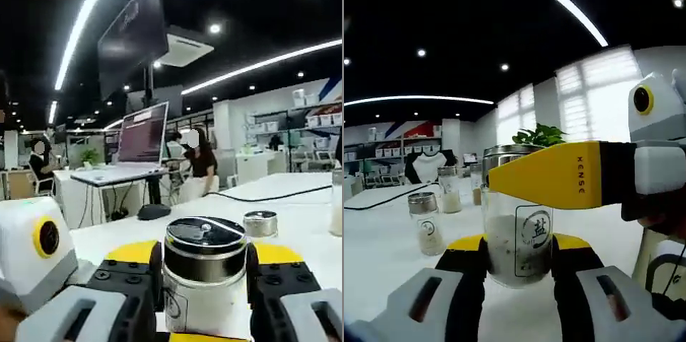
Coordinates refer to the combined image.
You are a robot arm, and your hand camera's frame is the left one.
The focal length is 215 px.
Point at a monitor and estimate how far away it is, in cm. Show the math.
Position in the image: (143, 133)
Endpoints: (138, 162), (144, 109)
Size in pixels = sqrt((144 - 138)**2 + (162 - 109)**2) = 53 px
True size ~ 21.7 cm
Depth = focal length * true size / size in pixels = 215 * 21.7 / 53 = 88.0 cm
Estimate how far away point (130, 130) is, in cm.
90.9
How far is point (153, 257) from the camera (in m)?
0.09
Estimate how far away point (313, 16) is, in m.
2.63
